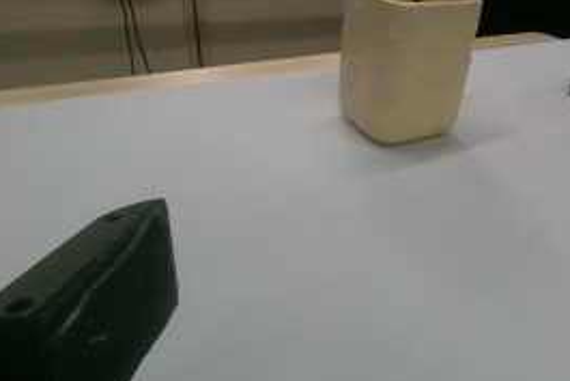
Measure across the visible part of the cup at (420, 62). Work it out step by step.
Actual size: about 9.6 cm
Edges: (340, 57), (467, 66)
Size in pixels = sqrt((467 - 340)^2 + (66 - 57)^2) = 127 px
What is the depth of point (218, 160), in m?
0.331
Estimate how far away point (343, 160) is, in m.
0.343
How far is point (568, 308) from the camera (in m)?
0.236
